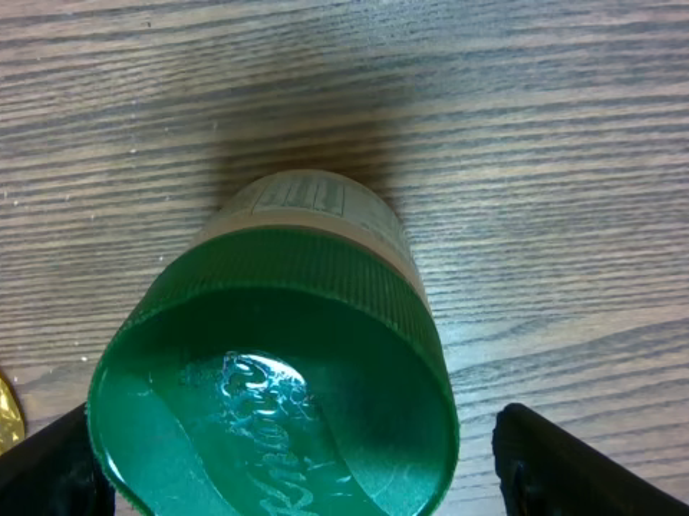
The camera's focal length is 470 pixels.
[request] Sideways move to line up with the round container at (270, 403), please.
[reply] Best guess: 0.8cm left.
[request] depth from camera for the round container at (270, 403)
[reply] It's 7.6cm away.
